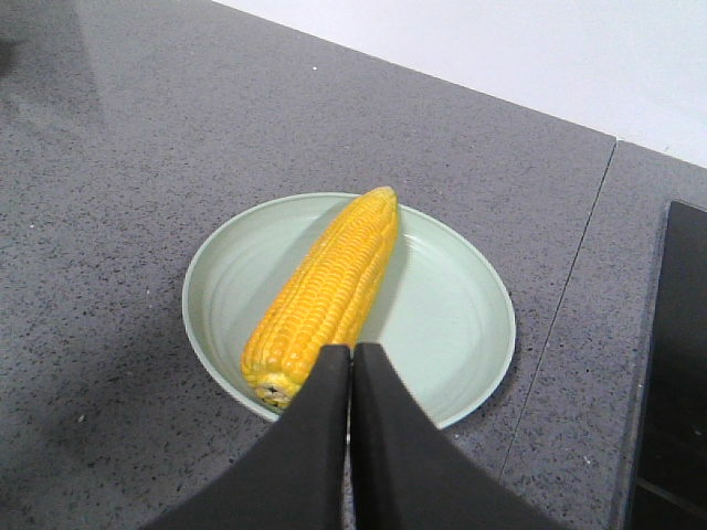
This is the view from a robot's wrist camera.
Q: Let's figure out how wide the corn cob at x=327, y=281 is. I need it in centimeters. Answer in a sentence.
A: Edge to edge, the corn cob at x=327, y=281 spans 4.8 cm.
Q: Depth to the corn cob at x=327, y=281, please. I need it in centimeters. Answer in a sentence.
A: Along the camera's viewing axis, the corn cob at x=327, y=281 is 29.5 cm out.
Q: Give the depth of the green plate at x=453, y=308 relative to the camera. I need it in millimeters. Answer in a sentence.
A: In camera coordinates, the green plate at x=453, y=308 has a depth of 327 mm.
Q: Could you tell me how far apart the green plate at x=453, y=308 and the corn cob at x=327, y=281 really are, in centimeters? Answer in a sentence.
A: A straight line from the green plate at x=453, y=308 to the corn cob at x=327, y=281 would be 8.3 cm long.
